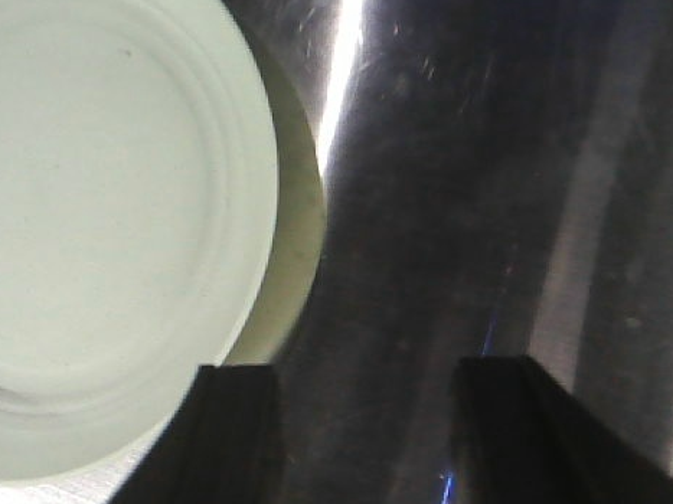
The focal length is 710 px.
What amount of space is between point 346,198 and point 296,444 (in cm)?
9.6

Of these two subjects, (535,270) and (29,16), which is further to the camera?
(29,16)

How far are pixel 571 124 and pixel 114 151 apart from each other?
176 mm

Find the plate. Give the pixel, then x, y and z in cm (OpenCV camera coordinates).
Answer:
[71,182], at (-10.6, -2.8, 28.9)

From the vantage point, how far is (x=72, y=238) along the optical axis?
0.29m

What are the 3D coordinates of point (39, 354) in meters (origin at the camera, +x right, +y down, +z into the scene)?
(-0.117, 0.040, 0.289)

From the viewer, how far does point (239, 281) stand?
0.26 meters

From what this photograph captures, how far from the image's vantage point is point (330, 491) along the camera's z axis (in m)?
0.27

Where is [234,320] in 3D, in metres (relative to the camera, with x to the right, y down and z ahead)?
(-0.036, 0.024, 0.256)

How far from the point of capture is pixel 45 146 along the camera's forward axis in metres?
0.29

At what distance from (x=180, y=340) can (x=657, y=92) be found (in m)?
0.20

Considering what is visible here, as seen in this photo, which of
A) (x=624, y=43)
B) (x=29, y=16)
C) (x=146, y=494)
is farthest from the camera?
(x=29, y=16)

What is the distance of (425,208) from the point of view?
267mm

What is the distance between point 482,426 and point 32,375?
0.24 metres

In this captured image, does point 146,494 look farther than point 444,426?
No

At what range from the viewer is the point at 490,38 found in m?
0.26

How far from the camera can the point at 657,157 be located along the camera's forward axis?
248 mm

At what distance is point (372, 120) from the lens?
272 mm
